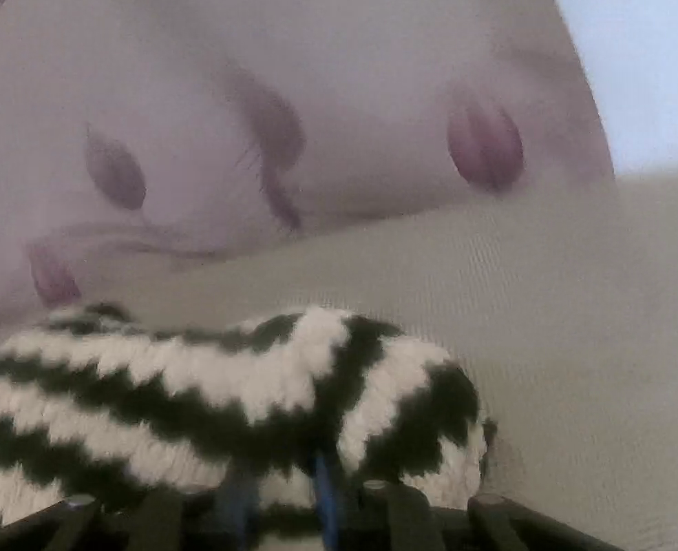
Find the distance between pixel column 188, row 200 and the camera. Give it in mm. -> 433 mm
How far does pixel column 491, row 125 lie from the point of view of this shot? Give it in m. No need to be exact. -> 0.36 m
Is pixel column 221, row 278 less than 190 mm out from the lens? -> no
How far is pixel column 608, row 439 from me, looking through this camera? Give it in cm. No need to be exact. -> 16 cm
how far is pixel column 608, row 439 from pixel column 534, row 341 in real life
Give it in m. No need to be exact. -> 0.06 m
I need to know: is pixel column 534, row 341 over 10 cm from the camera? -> yes
